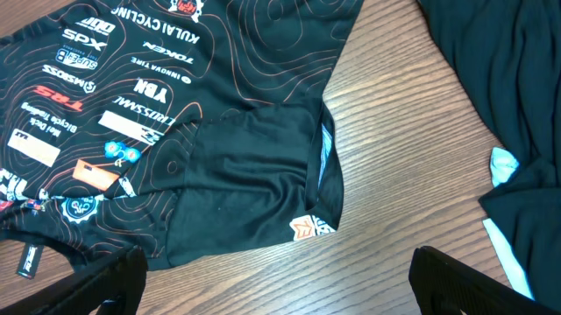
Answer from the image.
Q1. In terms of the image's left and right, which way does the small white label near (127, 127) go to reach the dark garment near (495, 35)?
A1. Right

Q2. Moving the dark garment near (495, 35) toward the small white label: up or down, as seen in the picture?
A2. Down

